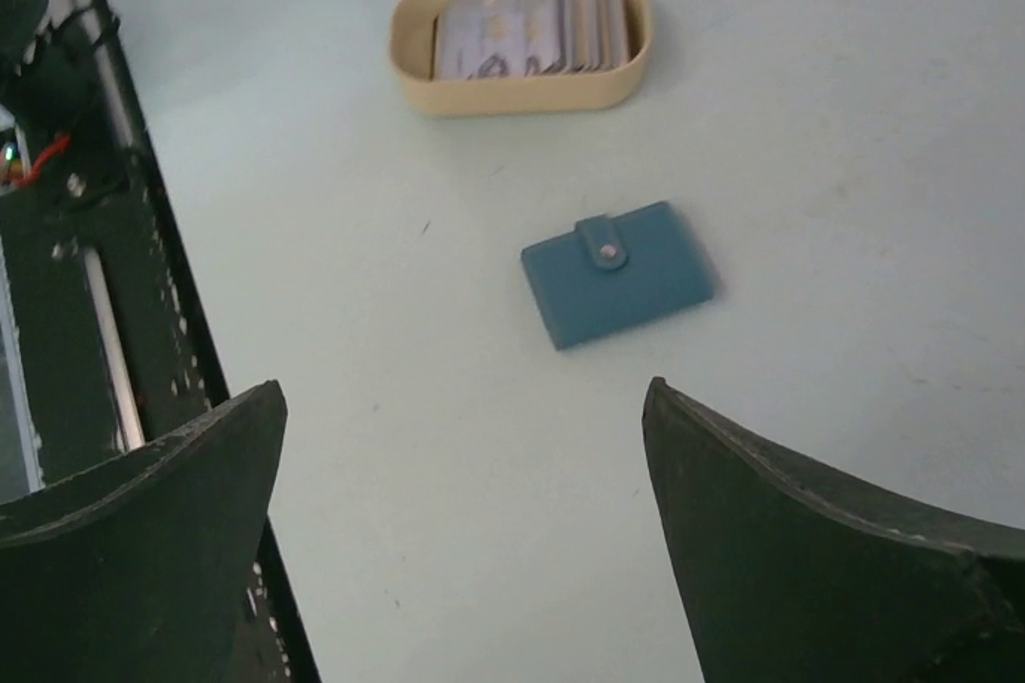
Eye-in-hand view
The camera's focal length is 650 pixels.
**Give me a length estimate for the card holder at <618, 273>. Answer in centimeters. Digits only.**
10.9

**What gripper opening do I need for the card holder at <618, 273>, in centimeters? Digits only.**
7.8

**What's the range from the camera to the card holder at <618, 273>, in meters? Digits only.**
0.410

